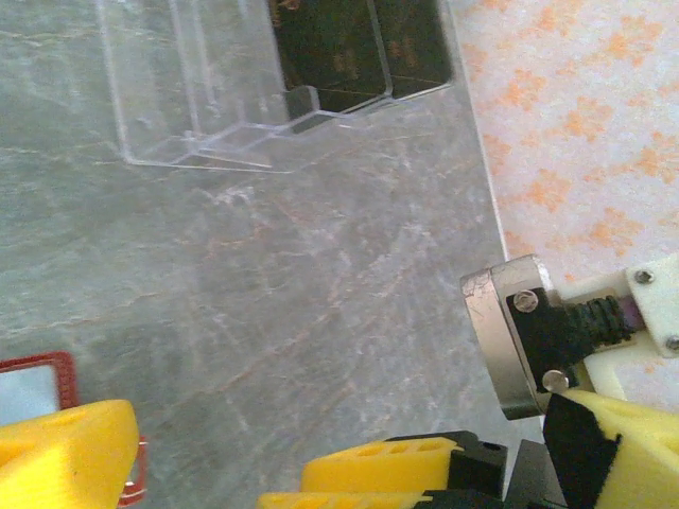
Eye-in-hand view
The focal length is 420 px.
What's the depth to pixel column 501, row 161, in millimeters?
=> 589mm
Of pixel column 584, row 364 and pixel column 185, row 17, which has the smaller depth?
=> pixel column 584, row 364
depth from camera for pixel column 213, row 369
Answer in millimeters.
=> 206mm
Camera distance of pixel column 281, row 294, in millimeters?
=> 244mm
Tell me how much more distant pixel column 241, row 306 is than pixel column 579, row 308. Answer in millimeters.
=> 126mm
